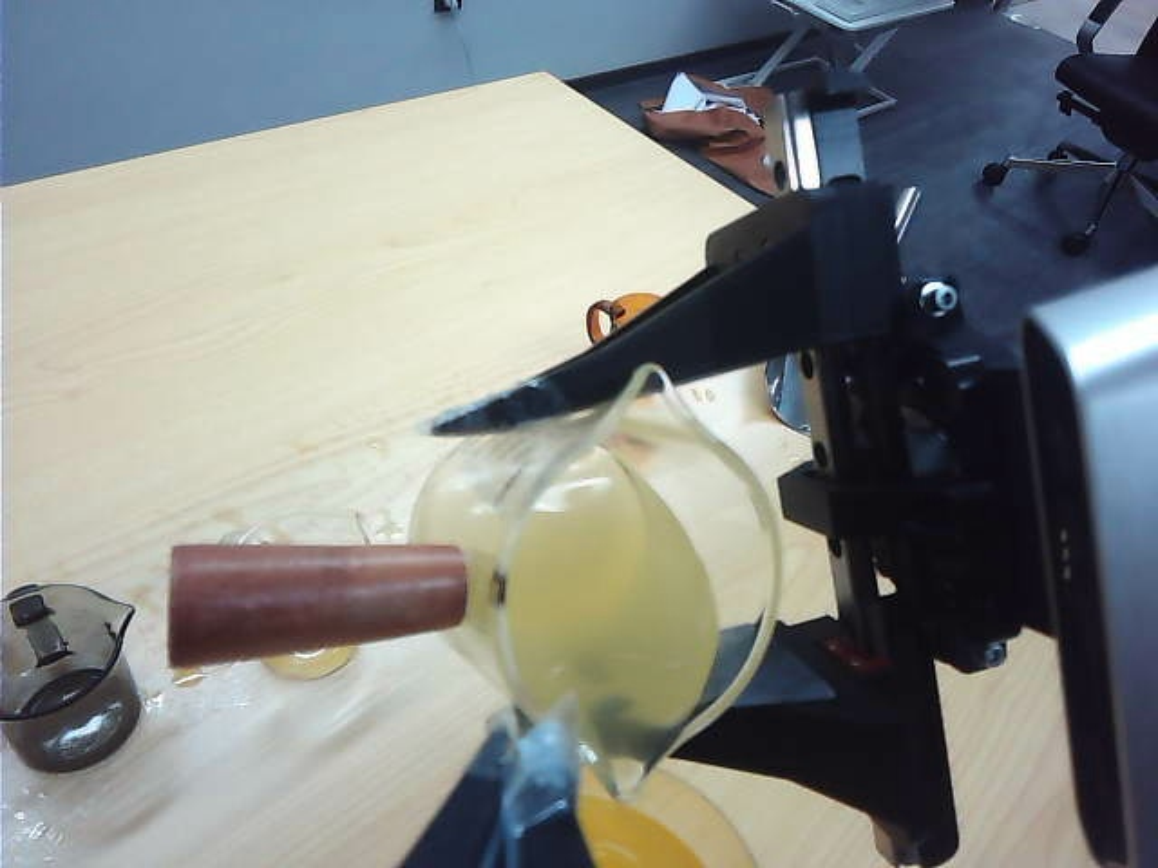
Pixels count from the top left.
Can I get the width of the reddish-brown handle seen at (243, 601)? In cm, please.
About 1.6 centimeters, judging by the image.

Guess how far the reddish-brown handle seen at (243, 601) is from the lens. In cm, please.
The reddish-brown handle seen at (243, 601) sits about 12.4 centimeters away.

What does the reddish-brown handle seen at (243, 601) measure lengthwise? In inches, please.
I'd guess 1.8 inches.

